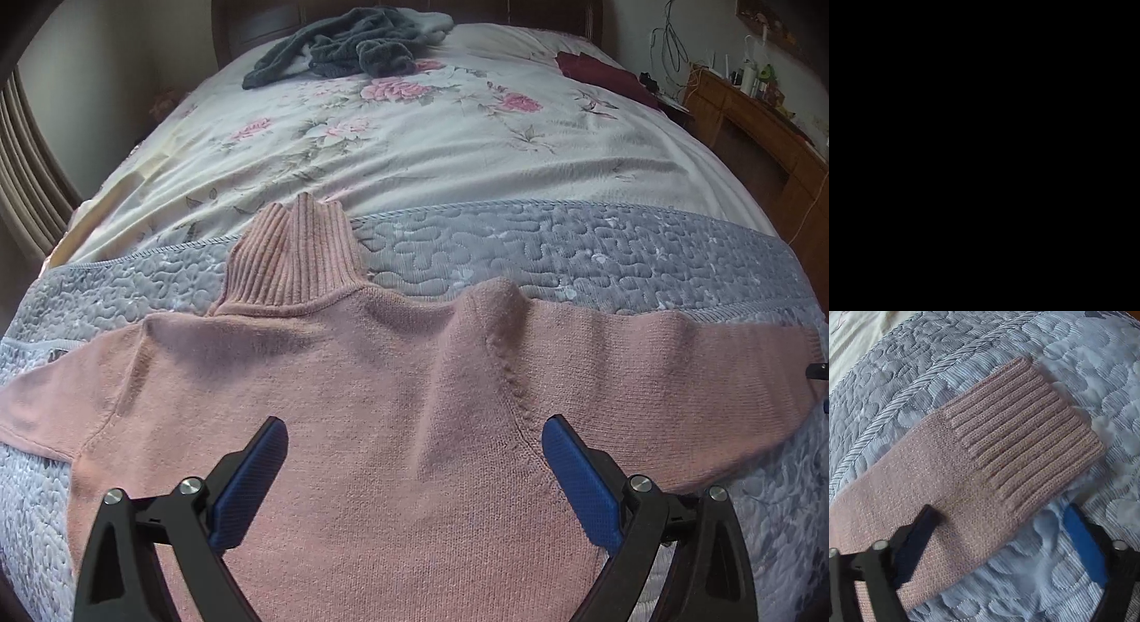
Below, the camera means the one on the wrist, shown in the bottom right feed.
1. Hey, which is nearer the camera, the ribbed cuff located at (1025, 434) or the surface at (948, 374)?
It looks like the ribbed cuff located at (1025, 434) is nearer.
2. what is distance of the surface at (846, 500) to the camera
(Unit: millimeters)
The camera is 116 mm from the surface at (846, 500).
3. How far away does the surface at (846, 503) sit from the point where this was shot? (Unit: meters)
Approximately 0.115 m.
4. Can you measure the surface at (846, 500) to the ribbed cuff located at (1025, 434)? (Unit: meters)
I'd say 0.135 m.
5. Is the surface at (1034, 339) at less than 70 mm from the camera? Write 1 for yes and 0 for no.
0
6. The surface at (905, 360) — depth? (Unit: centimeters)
13.6 cm.
